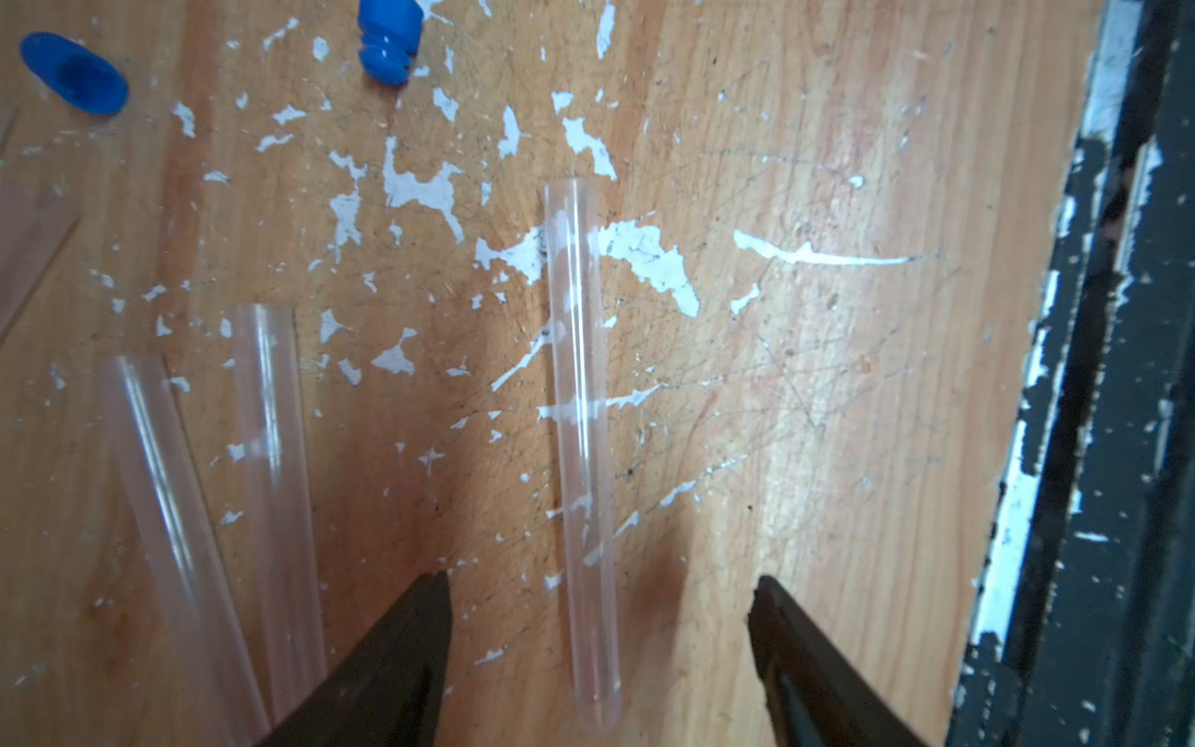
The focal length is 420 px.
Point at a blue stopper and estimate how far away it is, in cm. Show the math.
Position in the image: (404, 27)
Edge pixels: (363, 42), (418, 42)
Size in the image = 418 − 363 = 55 px
Physical size ≈ 1.5 cm
Distance from the camera = focal length × physical size / size in the image = 420 × 1.5 / 55 = 11.5 cm
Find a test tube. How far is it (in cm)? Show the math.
Position in the image: (570, 195)
Edge pixels: (559, 457), (609, 454)
Size in the image = √((609 − 559)² + (457 − 454)²) = 50 px
Physical size ≈ 1.5 cm
Distance from the camera = focal length × physical size / size in the image = 420 × 1.5 / 50 = 12.6 cm
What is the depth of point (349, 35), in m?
0.131
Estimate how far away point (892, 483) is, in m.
0.125
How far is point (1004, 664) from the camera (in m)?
0.124
